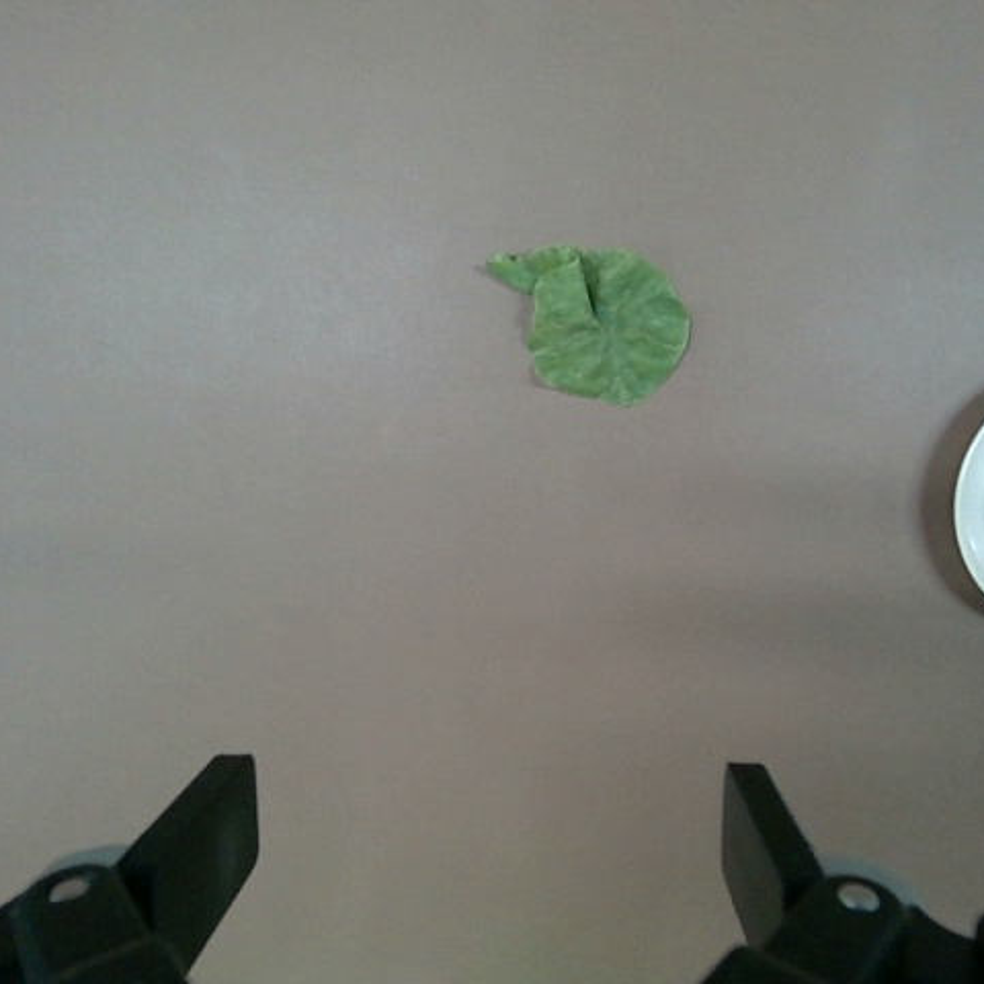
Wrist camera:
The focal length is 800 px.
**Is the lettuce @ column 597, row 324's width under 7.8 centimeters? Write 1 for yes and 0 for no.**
0

